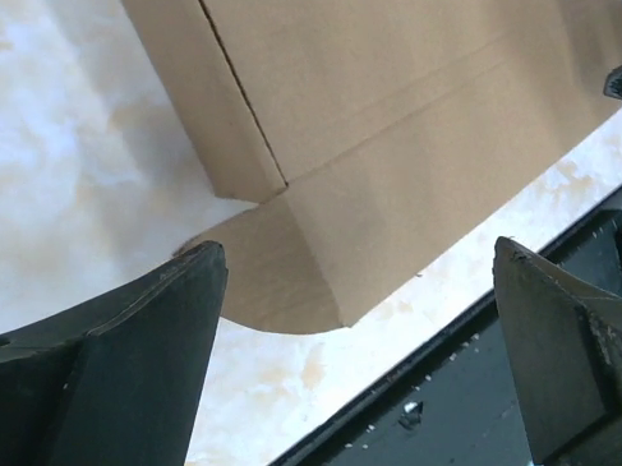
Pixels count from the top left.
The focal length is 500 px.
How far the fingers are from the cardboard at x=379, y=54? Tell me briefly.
roughly 8.6 cm
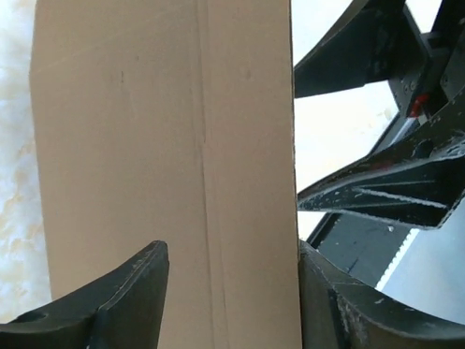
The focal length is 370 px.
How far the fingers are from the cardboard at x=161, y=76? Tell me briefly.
roughly 9.4 cm
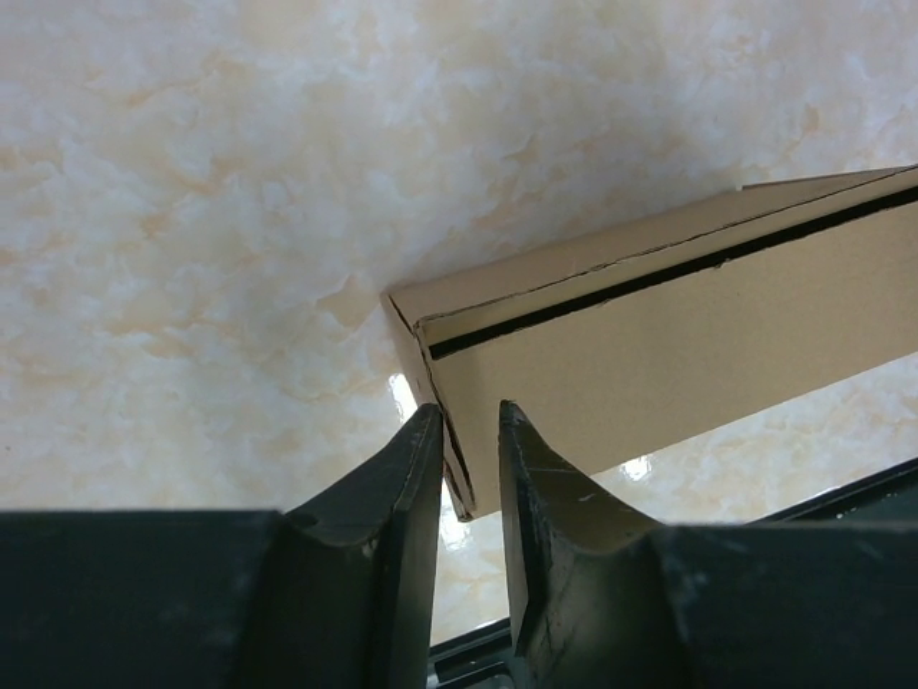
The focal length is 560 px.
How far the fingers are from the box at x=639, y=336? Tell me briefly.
roughly 7.5 cm
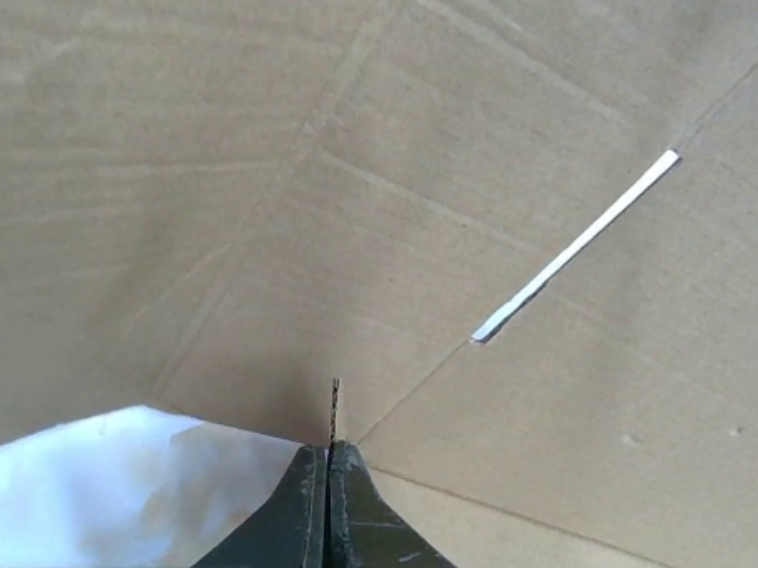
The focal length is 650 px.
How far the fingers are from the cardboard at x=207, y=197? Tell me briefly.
roughly 6.3 cm
